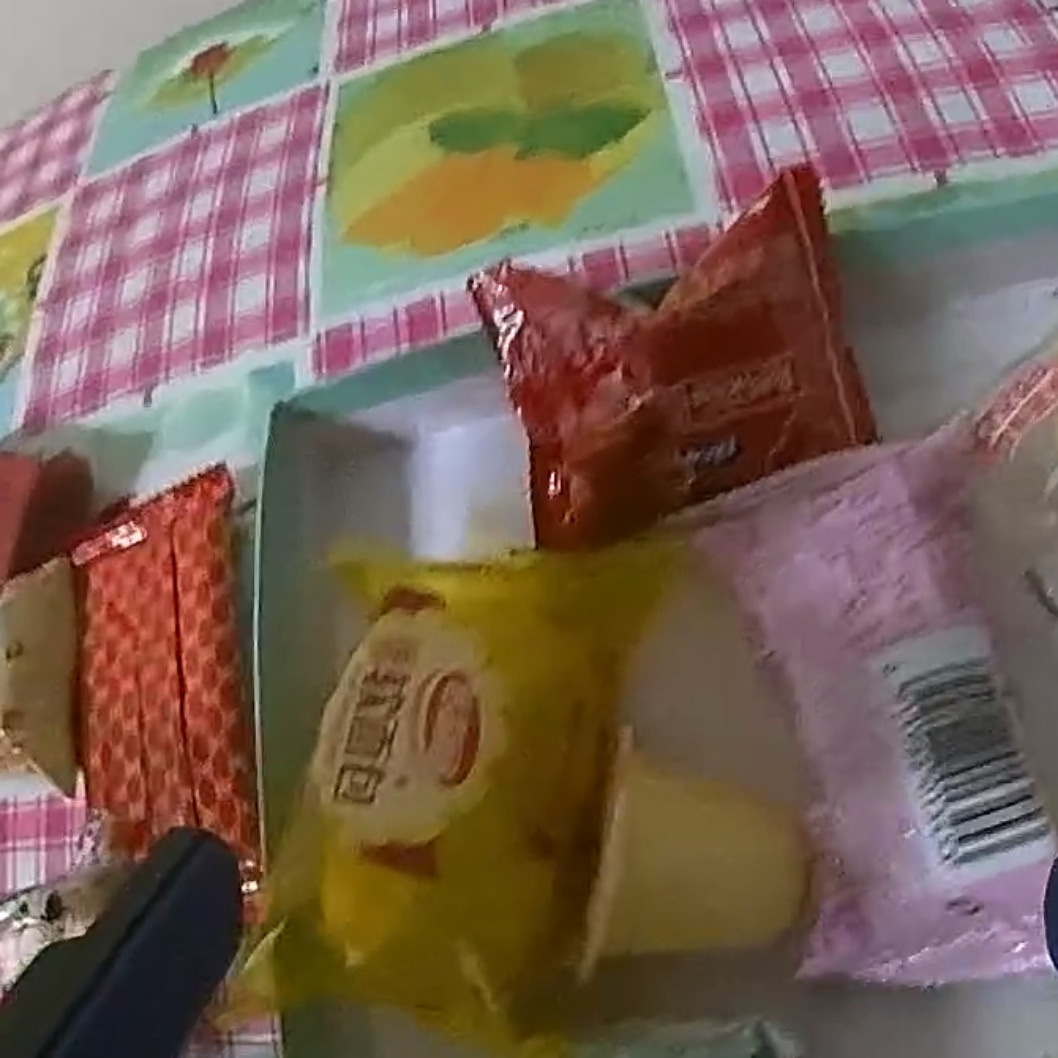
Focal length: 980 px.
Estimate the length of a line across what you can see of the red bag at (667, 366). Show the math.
Physical span ≈ 7.2 cm
Opposite edges: (517, 417), (840, 308)
Span in the image = √((840 − 517)² + (417 − 308)²) = 341 px
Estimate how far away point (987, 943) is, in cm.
14.5
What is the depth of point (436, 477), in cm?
23.8
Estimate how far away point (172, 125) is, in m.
0.34
